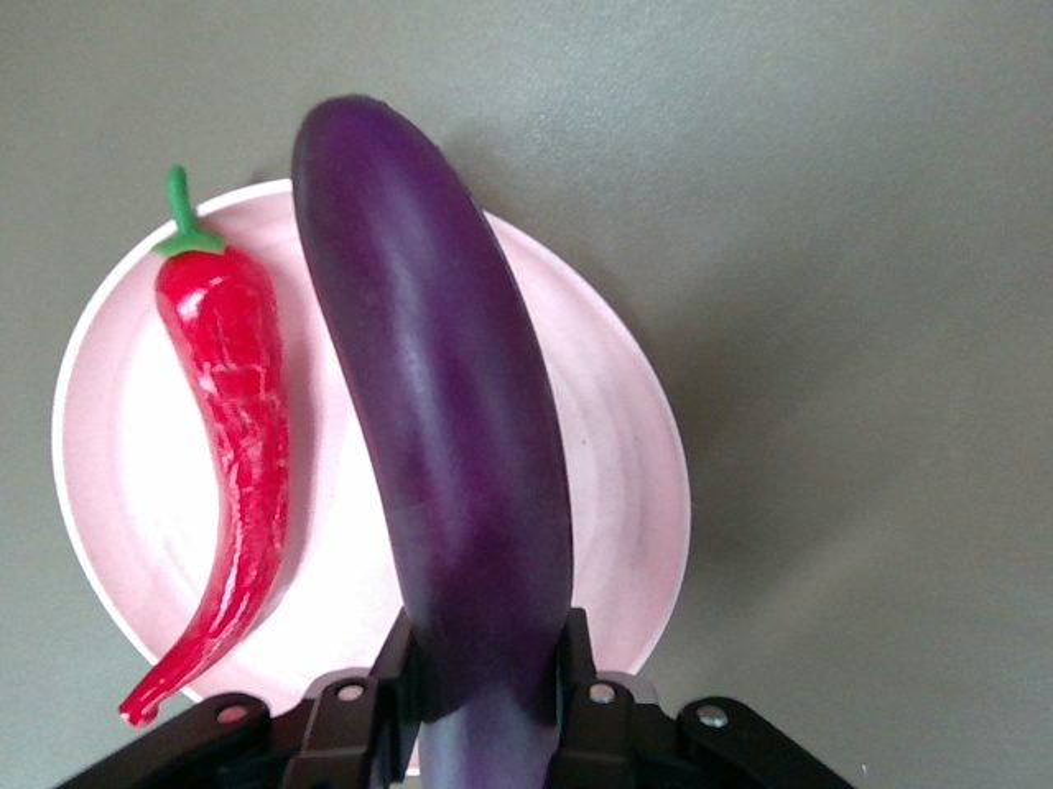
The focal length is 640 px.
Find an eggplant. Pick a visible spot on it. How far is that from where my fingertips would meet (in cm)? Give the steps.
Where the fingertips would meet: pixel (491, 642), depth ~ 16.4 cm
Eggplant: pixel (430, 327), depth ~ 11.1 cm
Forward = object depth - fingertip depth = 11.1 - 16.4 = -5.3 cm
Right of the fingertips ~ -0.7 cm
Down from the fingertips ~ -7.5 cm
Distance = sqrt(forward**2 + right**2 + down**2) = sqrt((-5.3)**2 + (-0.7)**2 + (-7.5)**2) = 9.2 cm
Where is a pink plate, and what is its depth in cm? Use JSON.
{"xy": [134, 467], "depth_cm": 21.5}
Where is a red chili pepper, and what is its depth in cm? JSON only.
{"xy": [218, 304], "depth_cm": 16.9}
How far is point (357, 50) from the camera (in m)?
0.181
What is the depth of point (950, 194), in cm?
17.5
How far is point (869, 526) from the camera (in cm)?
20.6
